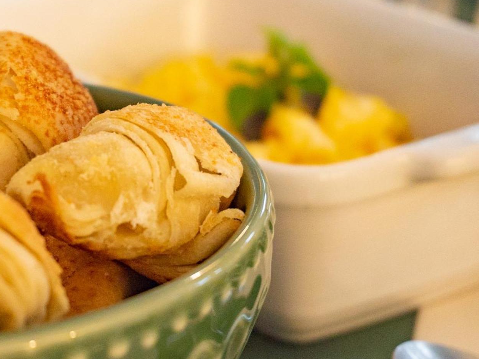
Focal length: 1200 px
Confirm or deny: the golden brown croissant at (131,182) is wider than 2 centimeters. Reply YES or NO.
YES

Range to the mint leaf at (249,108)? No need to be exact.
Estimated at 52 centimeters.

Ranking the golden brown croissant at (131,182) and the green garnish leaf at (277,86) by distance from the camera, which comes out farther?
The green garnish leaf.

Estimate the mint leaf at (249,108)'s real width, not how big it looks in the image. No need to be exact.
2 centimeters

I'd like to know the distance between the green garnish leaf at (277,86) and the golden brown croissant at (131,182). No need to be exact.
Estimated: 25 centimeters.

